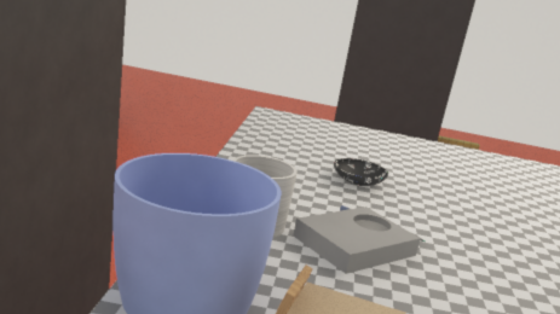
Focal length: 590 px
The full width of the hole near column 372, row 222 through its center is 1.8 in.
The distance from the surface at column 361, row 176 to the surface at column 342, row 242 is 9.3 in.
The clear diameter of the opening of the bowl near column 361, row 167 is 3.2 in.
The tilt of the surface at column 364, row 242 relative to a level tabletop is 0°.
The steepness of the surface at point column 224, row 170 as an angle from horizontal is 90°.
